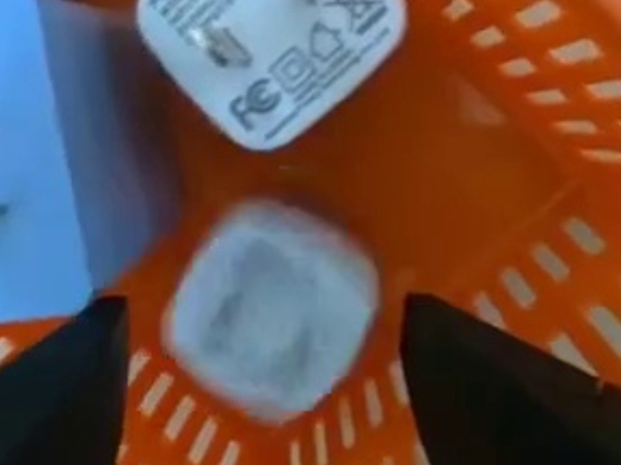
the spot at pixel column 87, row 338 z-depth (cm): 8.6
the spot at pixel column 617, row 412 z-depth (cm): 7.4
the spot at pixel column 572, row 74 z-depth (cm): 10.5
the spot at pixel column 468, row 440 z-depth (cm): 8.9
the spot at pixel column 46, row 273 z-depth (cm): 9.9
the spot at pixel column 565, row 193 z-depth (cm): 14.2
